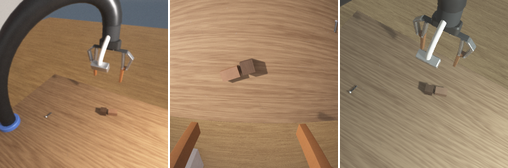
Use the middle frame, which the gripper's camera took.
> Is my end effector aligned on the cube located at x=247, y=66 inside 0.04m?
Yep.
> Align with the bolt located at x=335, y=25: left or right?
right
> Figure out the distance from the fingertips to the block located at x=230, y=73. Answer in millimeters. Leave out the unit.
170
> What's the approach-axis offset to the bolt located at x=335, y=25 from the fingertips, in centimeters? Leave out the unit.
18.2
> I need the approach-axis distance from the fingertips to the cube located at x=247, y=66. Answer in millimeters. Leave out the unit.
157
